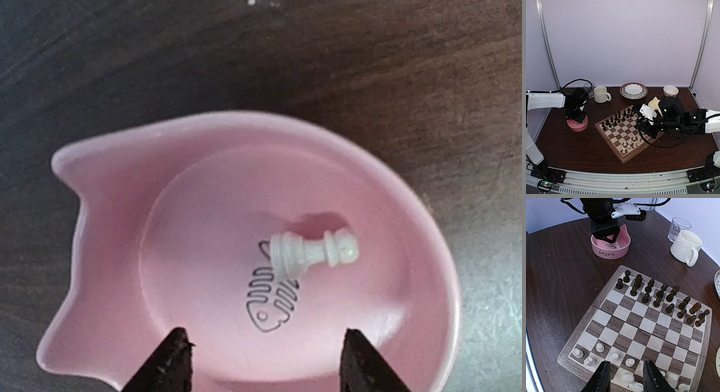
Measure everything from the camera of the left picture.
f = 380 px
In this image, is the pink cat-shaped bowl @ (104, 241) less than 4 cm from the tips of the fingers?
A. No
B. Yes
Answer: A
